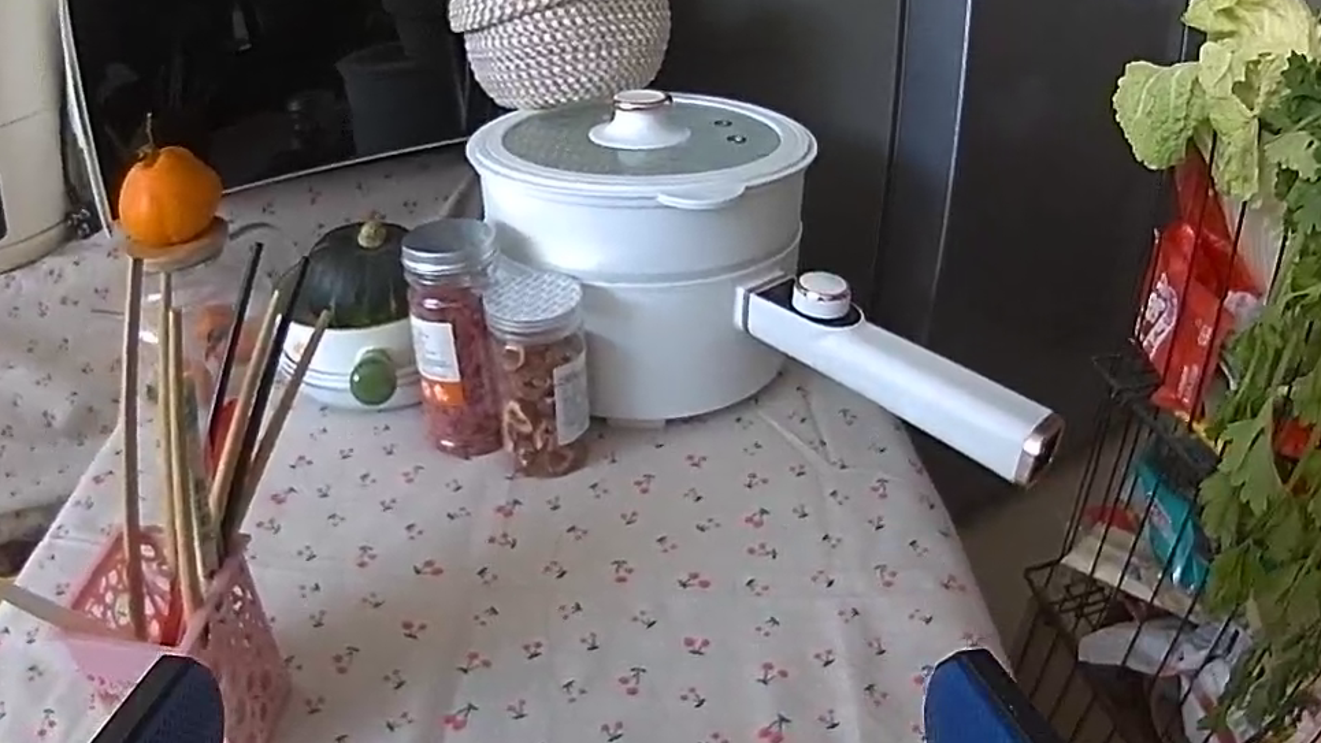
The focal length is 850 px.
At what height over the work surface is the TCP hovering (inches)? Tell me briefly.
The drop is 9.2 inches.

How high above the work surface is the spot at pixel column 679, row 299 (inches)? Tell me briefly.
It's 4.2 inches up.

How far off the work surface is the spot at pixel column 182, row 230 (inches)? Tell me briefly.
Its height is 5.7 inches.

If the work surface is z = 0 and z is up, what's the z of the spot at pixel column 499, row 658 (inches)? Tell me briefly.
It's 0.0 inches up.

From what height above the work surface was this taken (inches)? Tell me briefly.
The camera is at 13.3 inches.

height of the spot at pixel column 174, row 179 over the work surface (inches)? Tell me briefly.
It's 7.2 inches up.

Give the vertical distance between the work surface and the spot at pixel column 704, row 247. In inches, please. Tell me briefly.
It's 5.5 inches up.

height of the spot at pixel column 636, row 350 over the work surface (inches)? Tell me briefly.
It's 2.8 inches up.

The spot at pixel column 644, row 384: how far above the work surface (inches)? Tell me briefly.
Its height is 1.8 inches.

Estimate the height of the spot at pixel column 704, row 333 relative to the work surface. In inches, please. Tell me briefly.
Its height is 3.1 inches.

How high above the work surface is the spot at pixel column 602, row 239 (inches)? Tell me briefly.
Its height is 5.8 inches.

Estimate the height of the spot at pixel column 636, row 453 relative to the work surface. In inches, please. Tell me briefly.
Its height is 0.0 inches.

